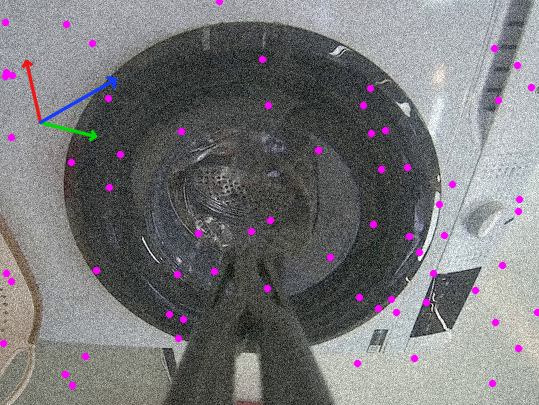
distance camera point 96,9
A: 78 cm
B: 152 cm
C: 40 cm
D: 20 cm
C
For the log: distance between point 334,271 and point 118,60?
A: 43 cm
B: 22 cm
A
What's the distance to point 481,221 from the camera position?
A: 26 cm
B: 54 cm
B
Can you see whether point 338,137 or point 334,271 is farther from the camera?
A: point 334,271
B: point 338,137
A
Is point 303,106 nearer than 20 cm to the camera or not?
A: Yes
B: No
B
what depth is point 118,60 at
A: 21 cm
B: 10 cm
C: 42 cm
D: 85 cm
C
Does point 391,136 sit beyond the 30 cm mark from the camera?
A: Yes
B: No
A
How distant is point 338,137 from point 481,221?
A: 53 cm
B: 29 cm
B
